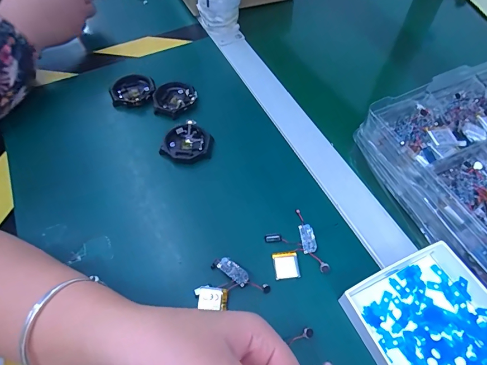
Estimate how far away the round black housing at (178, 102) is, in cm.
40.3
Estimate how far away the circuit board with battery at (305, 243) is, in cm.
30.4
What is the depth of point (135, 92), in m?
0.41
